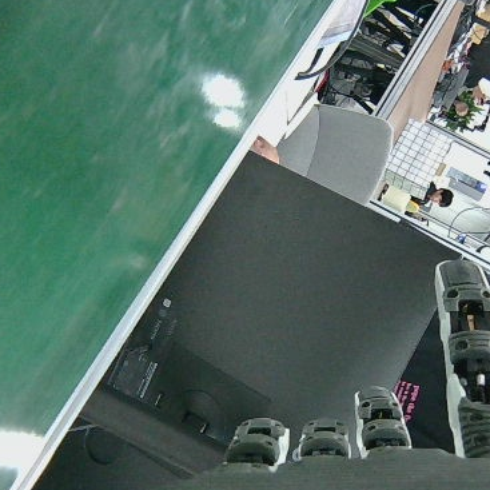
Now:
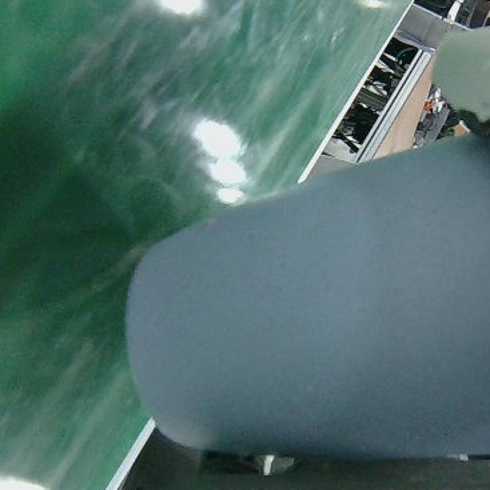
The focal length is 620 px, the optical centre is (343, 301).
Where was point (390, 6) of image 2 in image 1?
out of view
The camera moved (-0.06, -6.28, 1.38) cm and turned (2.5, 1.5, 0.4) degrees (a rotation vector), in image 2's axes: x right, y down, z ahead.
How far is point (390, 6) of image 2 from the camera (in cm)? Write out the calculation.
Match in image 1: out of view, so can't triangulate
Estimated depth ≈ 31.7 cm
